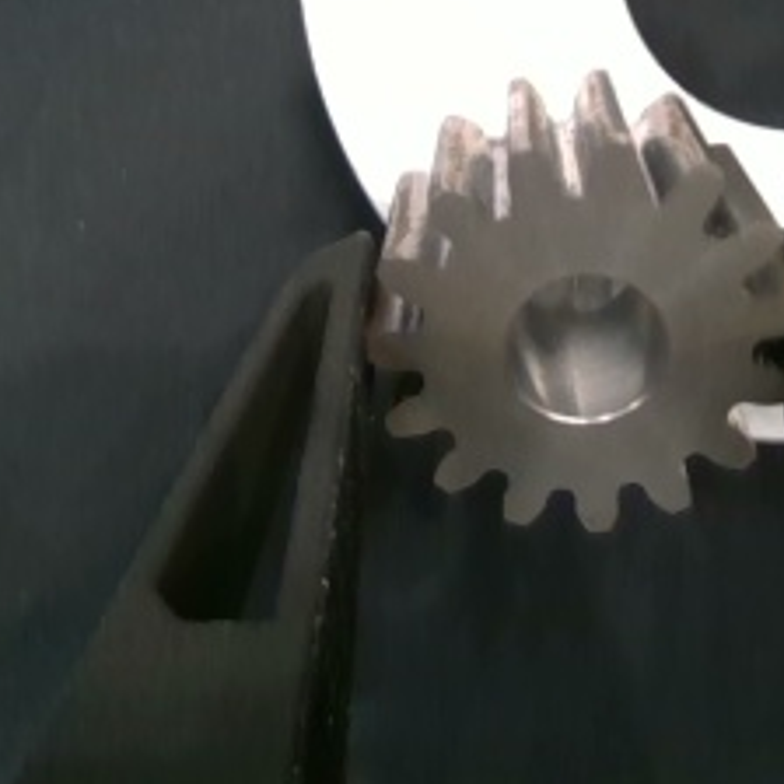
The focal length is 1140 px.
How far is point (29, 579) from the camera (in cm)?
18.1
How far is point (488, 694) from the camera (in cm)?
17.8
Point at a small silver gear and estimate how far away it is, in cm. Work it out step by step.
Position in the image: (593, 288)
Edges: (383, 259), (762, 345)
Apparent span = sqrt((762 - 383)^2 + (345 - 259)^2) = 389 px
Actual span: about 3.7 cm
Distance from the camera = focal length * actual span / apparent span = 1140 * 3.7 / 389 = 10.8 cm
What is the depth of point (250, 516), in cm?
9.0
